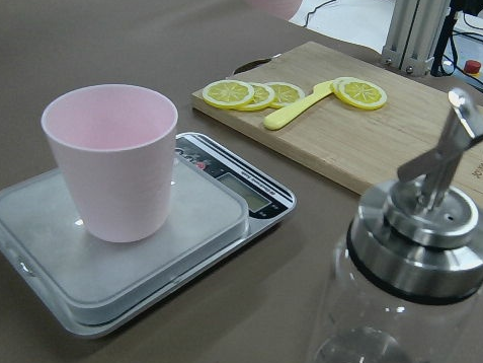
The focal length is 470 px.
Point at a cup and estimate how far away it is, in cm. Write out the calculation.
Location: (109, 133)
Edges: (99, 237), (112, 84)
Span in the image = sqrt((112 - 99)^2 + (237 - 84)^2) = 154 px
True span ≈ 10.0 cm
Depth = focal length * true span / span in the image = 470 * 10.0 / 154 = 30.5 cm
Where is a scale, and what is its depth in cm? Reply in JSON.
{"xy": [94, 283], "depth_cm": 29.1}
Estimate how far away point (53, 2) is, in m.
0.739
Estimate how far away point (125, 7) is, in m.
0.750
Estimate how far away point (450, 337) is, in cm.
17.7
